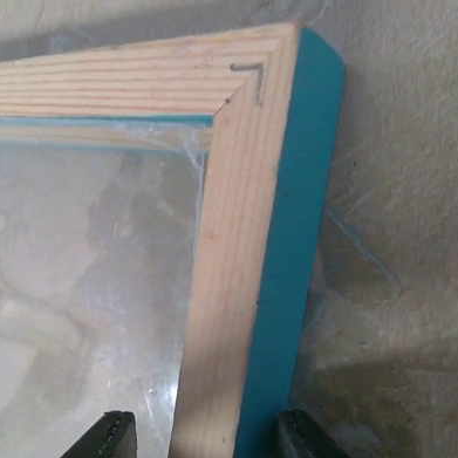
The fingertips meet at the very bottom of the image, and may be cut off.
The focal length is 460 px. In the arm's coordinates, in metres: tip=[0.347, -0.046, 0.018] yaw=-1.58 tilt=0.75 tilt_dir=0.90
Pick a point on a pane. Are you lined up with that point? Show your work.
Pane: pixel (9, 278)
Spot straight below the gripper: (207, 438)
Gap right in the image ≈ -0.096 m
Gap up in the image ≈ 0.031 m
Image right, in the arm's axes = (cos(yaw), sin(yaw)) = (cos(-1.58), sin(-1.58)) = (-0.009, -1.000)
Image up, in the arm's axes = (-sin(yaw), cos(yaw)) = (1.000, -0.009)
Move = gap right · image right + gap up · image up = -0.096 · (-0.009, -1.000) + 0.031 · (1.000, -0.009) = (0.032, 0.096) m
New position = tip + move = (0.347, -0.046) + (0.032, 0.096) = (0.379, 0.050) m
Length of the move = √(0.032² + 0.096²) = 0.101 m
Lined up (within 0.02 m)? 0.101 ≥ 0.02, so no
